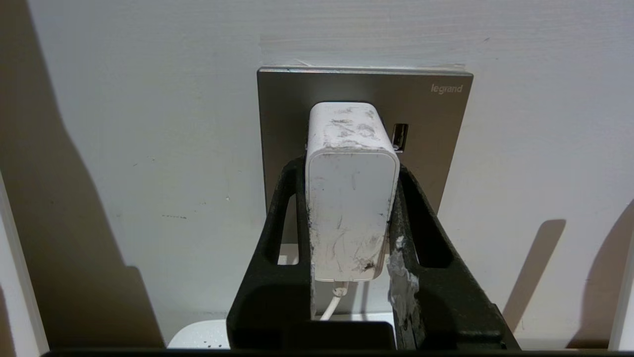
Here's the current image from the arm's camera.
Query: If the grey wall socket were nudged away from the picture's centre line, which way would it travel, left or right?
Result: Right
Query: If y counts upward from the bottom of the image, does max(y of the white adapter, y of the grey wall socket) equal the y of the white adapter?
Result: No
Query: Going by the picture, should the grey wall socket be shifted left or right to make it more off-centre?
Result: Right
